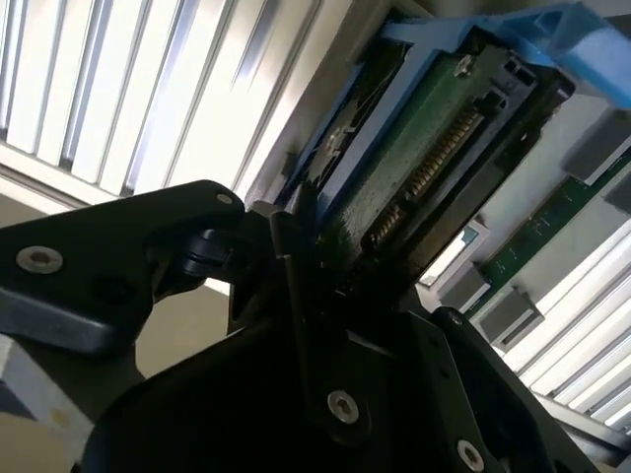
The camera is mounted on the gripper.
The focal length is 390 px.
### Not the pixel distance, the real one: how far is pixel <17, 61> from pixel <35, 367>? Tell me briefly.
Best guess: 0.246 m.

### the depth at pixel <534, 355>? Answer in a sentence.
Pixel <534, 355> sits about 0.302 m away.

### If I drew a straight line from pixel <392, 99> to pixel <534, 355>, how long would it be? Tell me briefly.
About 0.270 m.

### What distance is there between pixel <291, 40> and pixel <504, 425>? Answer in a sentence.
I'd say 0.202 m.

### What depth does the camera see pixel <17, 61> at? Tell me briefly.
Estimated at 0.228 m.

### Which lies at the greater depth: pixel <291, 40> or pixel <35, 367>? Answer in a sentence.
Pixel <291, 40> is more distant.

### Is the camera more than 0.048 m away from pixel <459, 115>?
Yes

